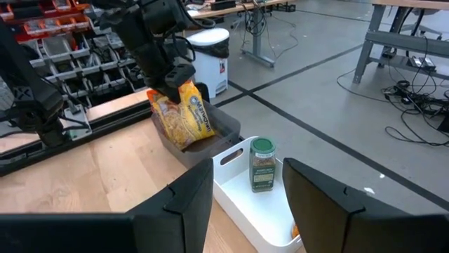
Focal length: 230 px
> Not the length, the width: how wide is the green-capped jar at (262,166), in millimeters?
Close to 46 millimeters.
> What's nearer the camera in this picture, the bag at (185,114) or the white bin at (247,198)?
That would be the white bin.
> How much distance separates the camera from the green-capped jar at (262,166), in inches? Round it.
The camera is 16 inches from the green-capped jar at (262,166).
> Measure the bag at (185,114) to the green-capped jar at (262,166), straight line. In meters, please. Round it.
About 0.23 meters.
